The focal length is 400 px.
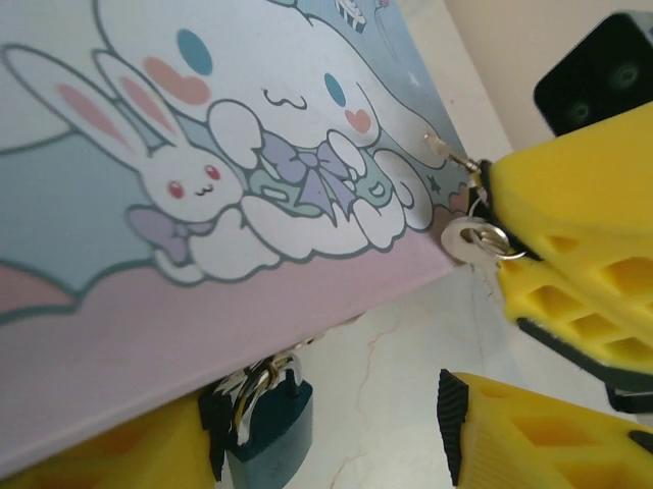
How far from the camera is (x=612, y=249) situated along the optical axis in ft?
0.238

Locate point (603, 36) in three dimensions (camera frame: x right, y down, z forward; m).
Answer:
(0.098, -0.074, 0.141)

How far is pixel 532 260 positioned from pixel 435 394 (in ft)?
0.454

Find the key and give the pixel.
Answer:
[452,155]

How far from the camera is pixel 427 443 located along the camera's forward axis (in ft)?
0.600

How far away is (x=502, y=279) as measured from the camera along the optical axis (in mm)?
94

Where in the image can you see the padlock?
(267, 428)

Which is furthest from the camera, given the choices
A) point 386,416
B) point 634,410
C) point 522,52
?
point 522,52

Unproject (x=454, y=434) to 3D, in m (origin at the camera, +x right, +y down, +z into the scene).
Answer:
(0.026, 0.040, 0.083)

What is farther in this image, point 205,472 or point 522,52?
point 522,52

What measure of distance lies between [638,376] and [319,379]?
0.099 meters

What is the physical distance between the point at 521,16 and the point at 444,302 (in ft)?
1.640

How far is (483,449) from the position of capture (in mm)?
68

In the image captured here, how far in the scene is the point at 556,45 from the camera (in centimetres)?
52.2

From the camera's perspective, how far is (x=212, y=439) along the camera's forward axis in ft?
0.270

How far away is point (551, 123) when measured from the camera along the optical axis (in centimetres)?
16.1

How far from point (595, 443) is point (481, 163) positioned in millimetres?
56

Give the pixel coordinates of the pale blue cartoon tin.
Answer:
(204, 153)

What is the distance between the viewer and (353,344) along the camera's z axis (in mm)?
174

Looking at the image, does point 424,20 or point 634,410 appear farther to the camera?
point 424,20
